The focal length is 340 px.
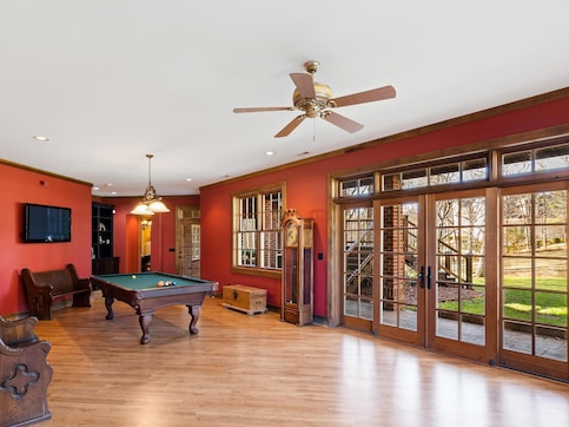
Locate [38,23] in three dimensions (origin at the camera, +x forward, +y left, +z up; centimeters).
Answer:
(205, 151, 116)

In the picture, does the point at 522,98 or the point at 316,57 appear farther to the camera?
the point at 522,98

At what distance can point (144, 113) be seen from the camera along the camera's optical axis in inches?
142

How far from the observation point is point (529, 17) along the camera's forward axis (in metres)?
2.21

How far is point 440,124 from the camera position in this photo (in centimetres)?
419

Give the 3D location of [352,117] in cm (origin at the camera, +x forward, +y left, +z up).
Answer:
(384, -75, 106)

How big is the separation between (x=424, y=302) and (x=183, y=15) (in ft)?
13.1

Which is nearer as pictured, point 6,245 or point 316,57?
point 316,57

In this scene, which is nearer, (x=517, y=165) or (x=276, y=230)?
(x=517, y=165)

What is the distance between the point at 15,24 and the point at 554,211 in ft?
15.4

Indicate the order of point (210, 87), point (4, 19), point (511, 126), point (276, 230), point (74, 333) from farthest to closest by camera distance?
point (276, 230) > point (74, 333) > point (511, 126) > point (210, 87) > point (4, 19)

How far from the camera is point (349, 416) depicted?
105 inches

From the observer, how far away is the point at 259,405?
2.83m

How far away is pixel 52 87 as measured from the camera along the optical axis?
9.62ft

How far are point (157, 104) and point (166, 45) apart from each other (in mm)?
1108

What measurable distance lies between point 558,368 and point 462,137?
2541 mm

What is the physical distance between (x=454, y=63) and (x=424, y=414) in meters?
2.78

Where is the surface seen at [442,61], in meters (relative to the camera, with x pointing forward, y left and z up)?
(2.72, -1.20, 1.16)

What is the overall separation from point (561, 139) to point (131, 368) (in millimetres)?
4990

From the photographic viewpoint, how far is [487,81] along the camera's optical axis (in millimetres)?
3118

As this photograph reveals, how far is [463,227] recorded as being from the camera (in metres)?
4.08

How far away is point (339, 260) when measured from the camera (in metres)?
5.45

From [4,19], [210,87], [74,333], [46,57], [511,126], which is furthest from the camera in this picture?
[74,333]
